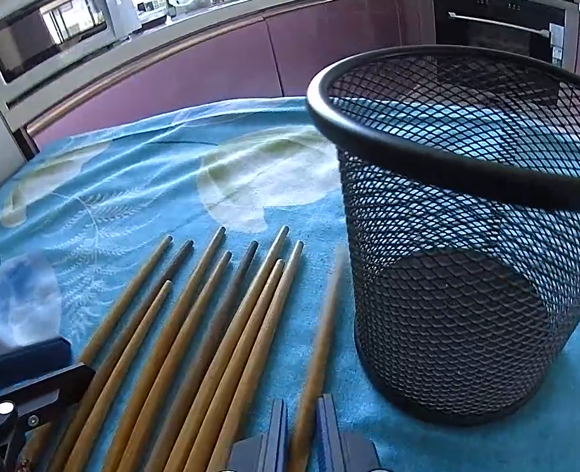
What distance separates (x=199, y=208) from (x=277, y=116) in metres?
0.120

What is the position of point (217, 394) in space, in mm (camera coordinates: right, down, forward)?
(-27, 58, 128)

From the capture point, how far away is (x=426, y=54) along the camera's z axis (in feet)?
0.351

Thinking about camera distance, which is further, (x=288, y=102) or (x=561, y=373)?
(x=288, y=102)

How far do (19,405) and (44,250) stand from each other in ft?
0.556

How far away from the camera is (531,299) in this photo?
6.9cm

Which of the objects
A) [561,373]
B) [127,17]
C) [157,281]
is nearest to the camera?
[561,373]

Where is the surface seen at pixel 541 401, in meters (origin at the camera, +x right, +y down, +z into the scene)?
(0.091, 0.054, 0.102)

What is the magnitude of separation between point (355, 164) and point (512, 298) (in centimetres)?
4.3

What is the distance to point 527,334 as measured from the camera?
0.075 metres

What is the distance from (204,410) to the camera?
0.124m

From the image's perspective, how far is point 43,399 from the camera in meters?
0.119

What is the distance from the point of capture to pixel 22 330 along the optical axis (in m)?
0.186

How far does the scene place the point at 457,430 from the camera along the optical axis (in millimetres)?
103

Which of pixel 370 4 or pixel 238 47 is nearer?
pixel 238 47

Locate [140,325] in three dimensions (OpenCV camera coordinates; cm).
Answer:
(-7.2, 4.0, 16.5)

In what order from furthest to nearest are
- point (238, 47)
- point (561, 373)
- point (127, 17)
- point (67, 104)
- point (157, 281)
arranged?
point (238, 47) > point (127, 17) > point (67, 104) > point (157, 281) > point (561, 373)

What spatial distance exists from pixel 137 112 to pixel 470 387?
821 mm

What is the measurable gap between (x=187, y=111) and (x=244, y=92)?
27.16 inches

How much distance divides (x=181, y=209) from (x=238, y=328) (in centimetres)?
11.5

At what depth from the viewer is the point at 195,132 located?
0.323 m

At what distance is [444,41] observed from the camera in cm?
187.5
